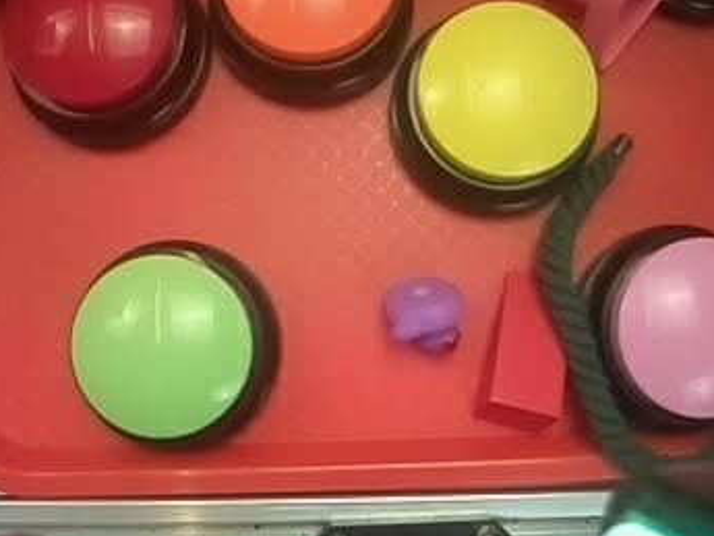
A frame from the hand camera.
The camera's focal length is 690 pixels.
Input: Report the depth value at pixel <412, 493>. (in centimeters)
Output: 27.1 cm.
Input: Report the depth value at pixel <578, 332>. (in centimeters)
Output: 27.0 cm.
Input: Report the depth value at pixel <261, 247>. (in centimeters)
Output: 29.5 cm.
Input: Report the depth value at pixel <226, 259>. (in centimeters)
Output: 27.8 cm.
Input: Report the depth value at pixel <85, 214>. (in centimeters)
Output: 29.7 cm.
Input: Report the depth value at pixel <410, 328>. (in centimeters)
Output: 26.4 cm.
